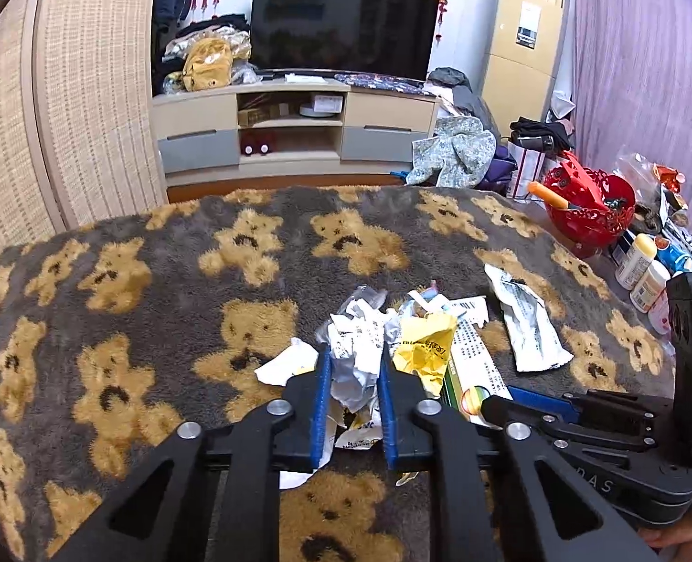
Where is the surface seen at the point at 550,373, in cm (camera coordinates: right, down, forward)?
(19.5, 9.0, 22.1)

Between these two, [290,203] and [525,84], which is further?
[525,84]

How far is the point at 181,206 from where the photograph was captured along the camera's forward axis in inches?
14.65

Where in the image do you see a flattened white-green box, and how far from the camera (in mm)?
(474,365), 182 mm

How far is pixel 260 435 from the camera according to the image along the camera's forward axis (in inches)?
2.60

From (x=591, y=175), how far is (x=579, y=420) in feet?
2.034

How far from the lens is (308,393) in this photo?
88 millimetres

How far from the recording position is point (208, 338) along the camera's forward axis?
22.6 cm

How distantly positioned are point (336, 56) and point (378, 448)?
178.5 centimetres

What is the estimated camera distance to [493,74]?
4.326 feet

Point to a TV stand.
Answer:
[297,127]

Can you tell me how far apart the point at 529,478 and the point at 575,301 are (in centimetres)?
36.3

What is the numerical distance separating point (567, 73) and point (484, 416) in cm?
229.7

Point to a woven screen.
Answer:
[91, 113]

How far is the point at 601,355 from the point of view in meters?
0.235

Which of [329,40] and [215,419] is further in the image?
[329,40]

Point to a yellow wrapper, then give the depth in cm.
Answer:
[426, 347], 17.1 cm

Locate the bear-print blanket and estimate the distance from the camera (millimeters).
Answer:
(115, 265), 274 millimeters

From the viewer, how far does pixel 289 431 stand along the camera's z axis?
0.072m

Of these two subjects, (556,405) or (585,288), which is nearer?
(556,405)

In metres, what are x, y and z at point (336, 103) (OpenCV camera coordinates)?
(-0.051, -0.846, 1.225)

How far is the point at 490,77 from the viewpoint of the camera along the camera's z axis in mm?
1337

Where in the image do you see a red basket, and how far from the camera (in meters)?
(588, 208), 0.367 meters
